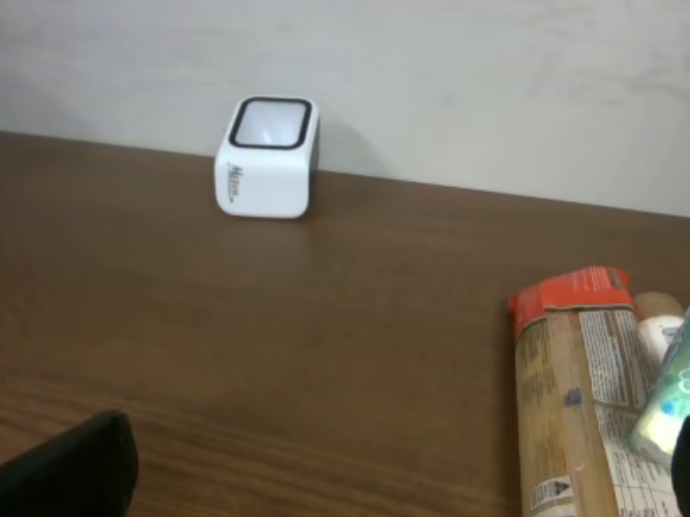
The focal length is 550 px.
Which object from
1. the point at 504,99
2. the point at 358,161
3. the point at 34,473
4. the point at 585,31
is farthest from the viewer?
the point at 358,161

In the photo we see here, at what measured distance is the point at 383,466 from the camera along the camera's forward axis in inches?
11.83

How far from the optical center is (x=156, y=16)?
63.3cm

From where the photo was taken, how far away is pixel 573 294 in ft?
1.15

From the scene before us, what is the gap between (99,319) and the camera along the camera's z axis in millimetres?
417

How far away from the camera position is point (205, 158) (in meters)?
0.70

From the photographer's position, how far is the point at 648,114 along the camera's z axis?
20.60 inches

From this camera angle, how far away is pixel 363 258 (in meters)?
0.49

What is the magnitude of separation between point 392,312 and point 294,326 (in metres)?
0.07

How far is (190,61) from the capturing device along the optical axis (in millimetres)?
647

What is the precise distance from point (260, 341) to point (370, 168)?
31.4 cm

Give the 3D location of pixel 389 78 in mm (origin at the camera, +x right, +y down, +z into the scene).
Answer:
(48, -194, 587)

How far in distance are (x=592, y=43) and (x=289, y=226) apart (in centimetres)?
34.7

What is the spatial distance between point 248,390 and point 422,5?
409 mm

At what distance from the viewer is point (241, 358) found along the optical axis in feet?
1.24

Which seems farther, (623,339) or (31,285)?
(31,285)

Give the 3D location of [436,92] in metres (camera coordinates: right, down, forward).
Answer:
(0.099, -0.178, 0.578)

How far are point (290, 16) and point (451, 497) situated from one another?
0.50 m

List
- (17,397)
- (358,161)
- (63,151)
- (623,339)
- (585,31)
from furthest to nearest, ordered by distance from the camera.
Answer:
1. (63,151)
2. (358,161)
3. (585,31)
4. (17,397)
5. (623,339)

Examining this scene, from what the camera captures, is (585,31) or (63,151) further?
(63,151)

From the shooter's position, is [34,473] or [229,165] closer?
[34,473]

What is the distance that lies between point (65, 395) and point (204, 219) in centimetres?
23.8

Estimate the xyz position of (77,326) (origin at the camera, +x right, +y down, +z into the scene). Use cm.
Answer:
(-18.7, 4.7, 40.9)
